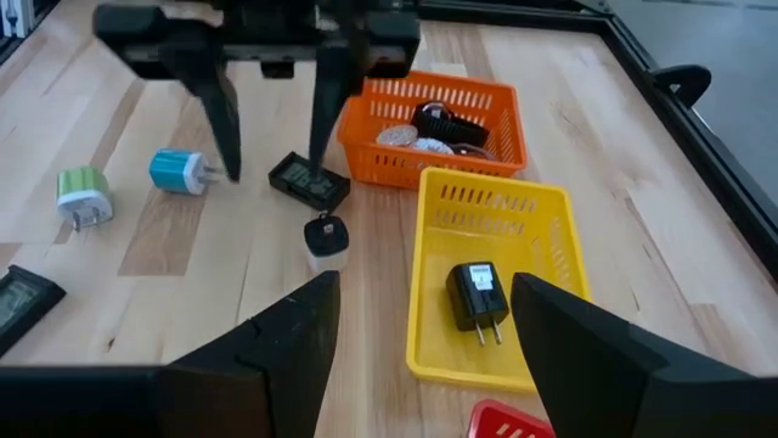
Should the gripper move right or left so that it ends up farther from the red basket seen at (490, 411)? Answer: left
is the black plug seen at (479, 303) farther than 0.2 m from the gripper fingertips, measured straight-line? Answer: No
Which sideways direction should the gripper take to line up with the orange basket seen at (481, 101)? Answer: right
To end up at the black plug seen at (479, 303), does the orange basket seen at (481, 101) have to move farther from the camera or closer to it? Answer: closer
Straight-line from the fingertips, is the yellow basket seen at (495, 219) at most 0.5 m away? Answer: Yes
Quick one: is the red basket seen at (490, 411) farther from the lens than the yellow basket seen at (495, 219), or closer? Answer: closer
